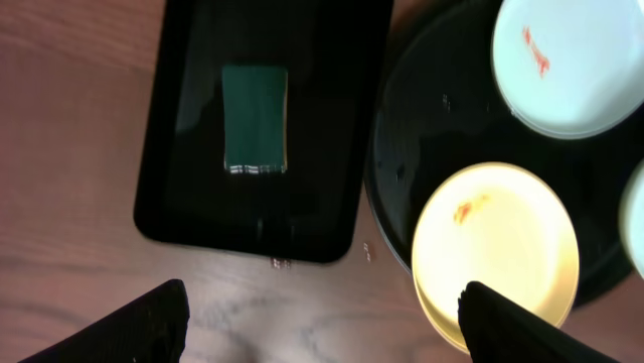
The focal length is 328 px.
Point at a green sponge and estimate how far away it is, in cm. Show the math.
Pixel: (255, 133)
Edge pixels: (254, 64), (254, 173)
Apparent span = 173 - 64 = 109 px
Physical span ≈ 9.5 cm
Depth = focal length * physical span / apparent span = 328 * 9.5 / 109 = 28.6 cm
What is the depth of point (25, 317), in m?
0.30
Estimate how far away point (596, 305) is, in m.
0.38
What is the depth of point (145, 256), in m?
0.31
